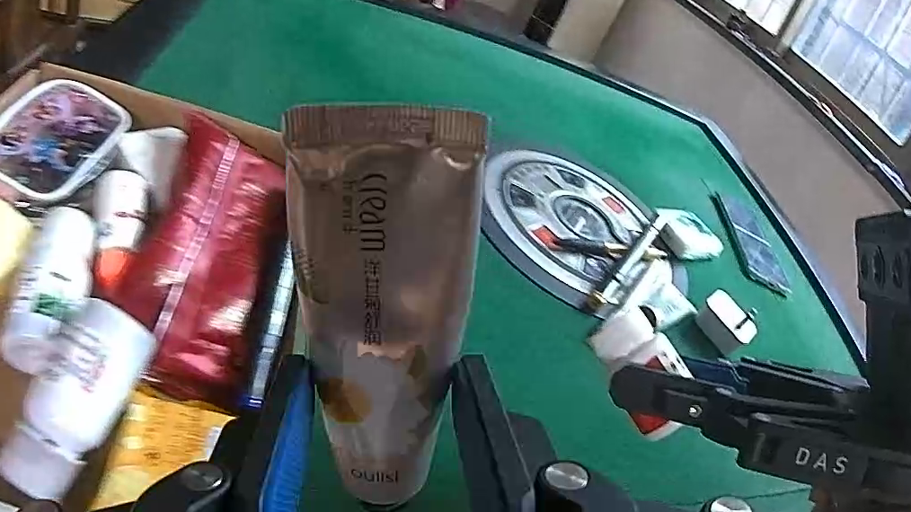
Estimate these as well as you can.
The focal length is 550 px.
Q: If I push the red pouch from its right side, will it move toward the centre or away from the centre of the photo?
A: Away from the centre.
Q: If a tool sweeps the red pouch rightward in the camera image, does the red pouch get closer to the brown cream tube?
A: Yes.
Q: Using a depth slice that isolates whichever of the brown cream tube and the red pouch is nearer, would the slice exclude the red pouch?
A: Yes.
